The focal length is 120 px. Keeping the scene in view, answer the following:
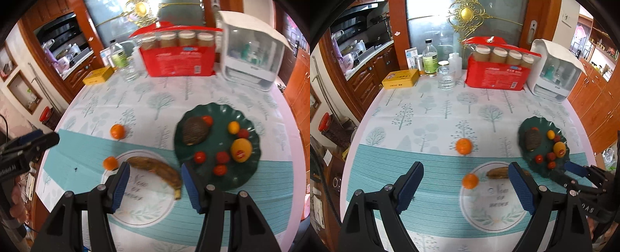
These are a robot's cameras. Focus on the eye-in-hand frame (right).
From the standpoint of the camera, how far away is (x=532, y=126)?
15.33 inches

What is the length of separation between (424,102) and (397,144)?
0.647ft

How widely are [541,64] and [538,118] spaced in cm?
25.1

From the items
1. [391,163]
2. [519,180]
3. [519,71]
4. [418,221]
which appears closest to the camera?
[519,180]

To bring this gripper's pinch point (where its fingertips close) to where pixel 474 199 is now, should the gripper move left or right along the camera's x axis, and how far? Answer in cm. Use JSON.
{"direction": "right", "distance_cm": 2.8}

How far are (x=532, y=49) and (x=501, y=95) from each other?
12.57 inches

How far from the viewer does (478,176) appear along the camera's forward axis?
0.304 meters

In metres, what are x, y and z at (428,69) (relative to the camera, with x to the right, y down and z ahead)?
(-0.180, -0.306, 0.518)

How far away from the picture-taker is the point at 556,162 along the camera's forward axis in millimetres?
315

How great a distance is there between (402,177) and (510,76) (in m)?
0.515

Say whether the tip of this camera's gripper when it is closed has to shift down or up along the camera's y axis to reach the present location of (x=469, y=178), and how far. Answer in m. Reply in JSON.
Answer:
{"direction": "down", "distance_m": 0.078}

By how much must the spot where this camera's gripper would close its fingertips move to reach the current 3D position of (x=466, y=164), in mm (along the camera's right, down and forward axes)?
(7, 57, 191)

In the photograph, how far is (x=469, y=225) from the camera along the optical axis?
228 millimetres

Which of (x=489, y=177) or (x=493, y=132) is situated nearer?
(x=489, y=177)

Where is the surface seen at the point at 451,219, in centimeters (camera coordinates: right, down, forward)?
(-3.1, 21.8, 23.6)

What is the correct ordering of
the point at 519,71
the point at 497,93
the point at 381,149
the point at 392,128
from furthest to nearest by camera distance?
the point at 497,93 → the point at 519,71 → the point at 392,128 → the point at 381,149

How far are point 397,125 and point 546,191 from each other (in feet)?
1.445

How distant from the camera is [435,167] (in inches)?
12.27

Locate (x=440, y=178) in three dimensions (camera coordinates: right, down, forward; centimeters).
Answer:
(-6.4, 12.6, 29.4)

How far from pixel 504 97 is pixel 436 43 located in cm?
45.0

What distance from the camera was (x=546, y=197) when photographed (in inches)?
2.23

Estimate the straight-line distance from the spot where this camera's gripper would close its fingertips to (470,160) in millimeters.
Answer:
204

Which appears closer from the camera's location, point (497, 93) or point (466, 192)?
point (466, 192)

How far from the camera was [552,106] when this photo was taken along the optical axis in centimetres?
49.6

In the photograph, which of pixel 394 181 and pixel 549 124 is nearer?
pixel 394 181

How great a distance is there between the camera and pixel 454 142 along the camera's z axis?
0.358 m

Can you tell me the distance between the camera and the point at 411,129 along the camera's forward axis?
0.373 meters
